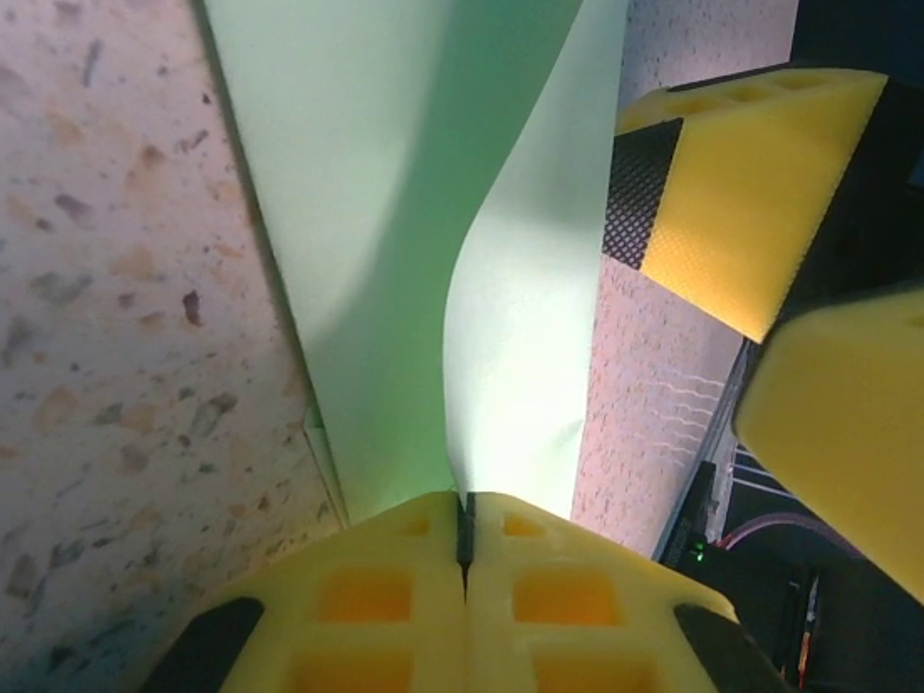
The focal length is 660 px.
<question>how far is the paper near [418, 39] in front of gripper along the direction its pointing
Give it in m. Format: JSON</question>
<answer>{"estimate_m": 0.016}</answer>
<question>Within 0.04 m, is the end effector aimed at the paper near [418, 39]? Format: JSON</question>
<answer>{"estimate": false}</answer>
